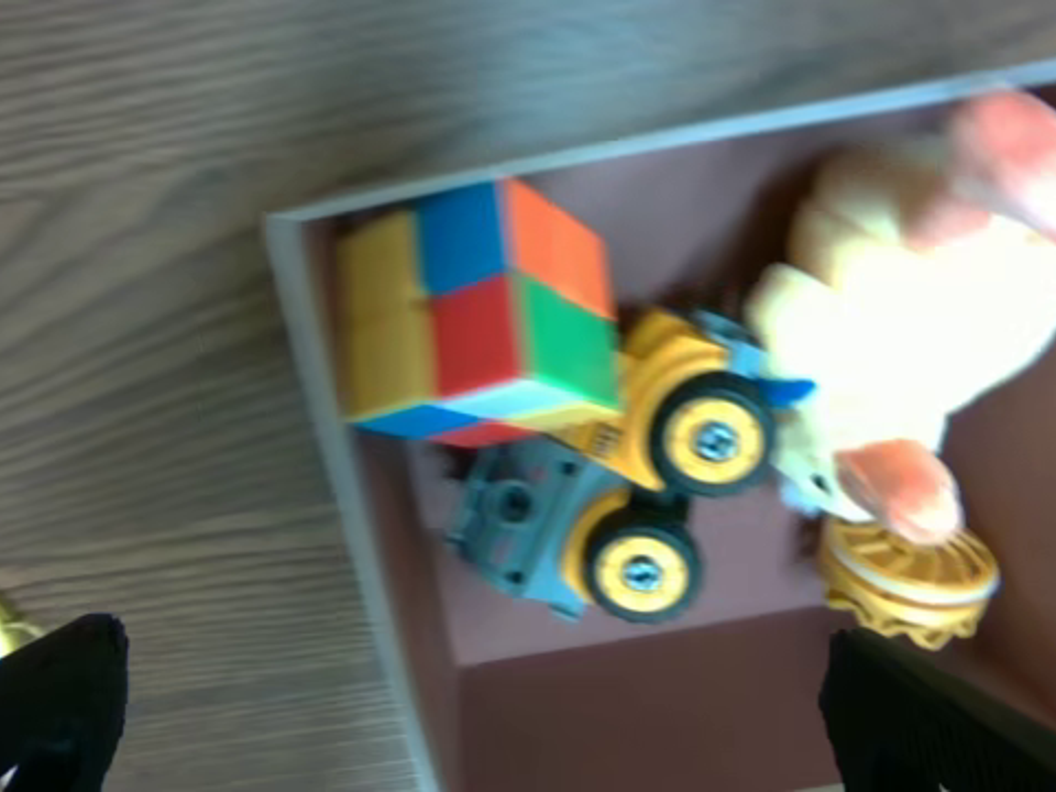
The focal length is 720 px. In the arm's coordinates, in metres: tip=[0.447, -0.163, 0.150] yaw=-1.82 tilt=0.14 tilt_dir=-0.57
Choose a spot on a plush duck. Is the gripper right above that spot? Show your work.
Plush duck: at (953, 218)
Going straight down, the gripper lands at: (460, 433)
Error right in the picture: about 0.102 m
Error up in the picture: about 0.052 m
Picture right, in the arm's axes = (cos(yaw), sin(yaw)) = (cos(-1.82), sin(-1.82)) = (-0.247, -0.969)
Picture up, in the arm's axes = (-sin(yaw), cos(yaw)) = (0.969, -0.247)
Move = error right * picture right + error up * picture up = 0.102 * (-0.247, -0.969) + 0.052 * (0.969, -0.247) = (0.025, -0.112) m
Goal = tip + move = (0.447, -0.163) + (0.025, -0.112) = (0.472, -0.275) m
Distance to move = sqrt(0.025^2 + (-0.112)^2) = 0.115 m
Lined up (within 0.02 m)? 0.115 >= 0.02, so no
